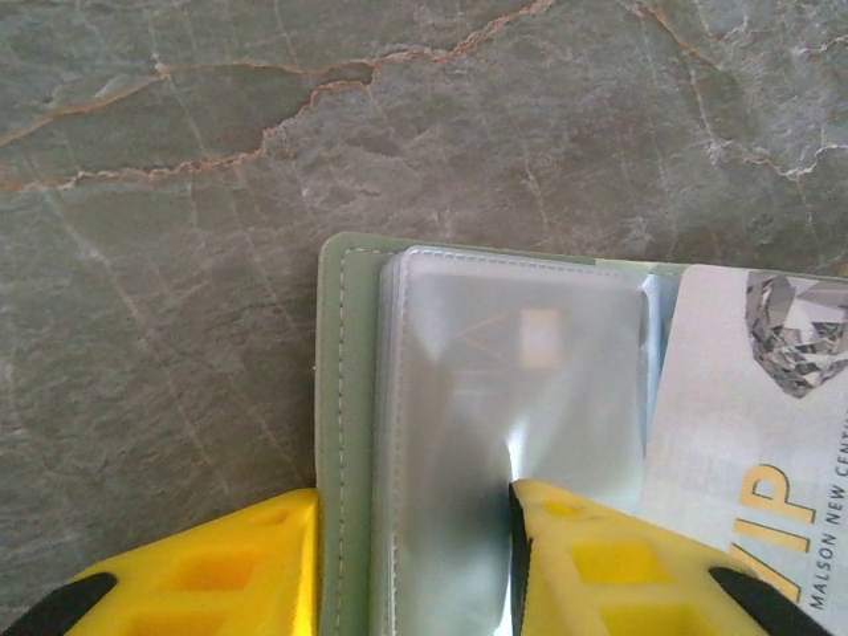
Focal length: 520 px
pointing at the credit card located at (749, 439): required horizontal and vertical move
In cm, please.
Right: 6.3 cm, up: 0.8 cm.
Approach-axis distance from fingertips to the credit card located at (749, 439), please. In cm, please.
Around 1.2 cm.
